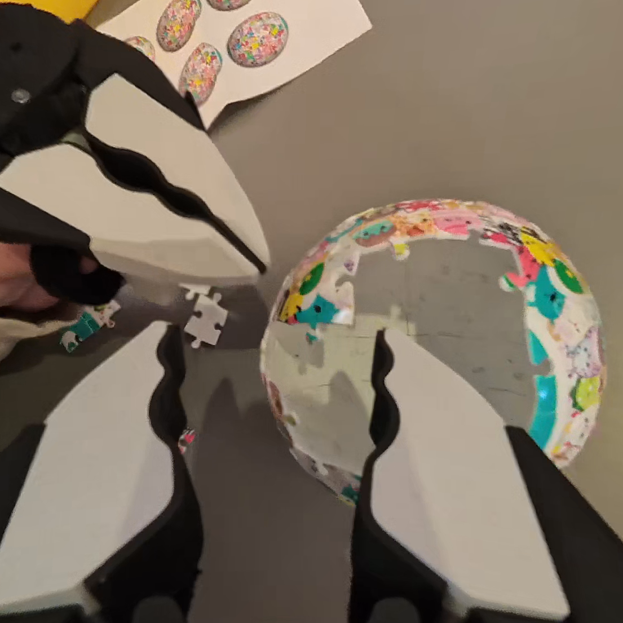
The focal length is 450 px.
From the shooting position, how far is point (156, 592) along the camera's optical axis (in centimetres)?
6.4

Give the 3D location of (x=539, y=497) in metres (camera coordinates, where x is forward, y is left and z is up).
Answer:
(0.075, -0.037, -0.032)

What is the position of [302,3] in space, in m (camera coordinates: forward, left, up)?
(0.348, 0.009, 0.209)

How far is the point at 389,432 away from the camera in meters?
0.09

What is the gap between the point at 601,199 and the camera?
0.26 m

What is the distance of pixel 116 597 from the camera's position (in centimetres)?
5.7

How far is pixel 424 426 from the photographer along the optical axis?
8.9 centimetres

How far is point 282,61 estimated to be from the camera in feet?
1.12

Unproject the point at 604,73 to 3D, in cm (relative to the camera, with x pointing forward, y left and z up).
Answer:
(27.1, -15.3, 12.1)

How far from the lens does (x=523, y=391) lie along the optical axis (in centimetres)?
13.5

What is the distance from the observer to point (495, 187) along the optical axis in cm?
27.4

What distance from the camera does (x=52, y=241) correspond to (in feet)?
0.49
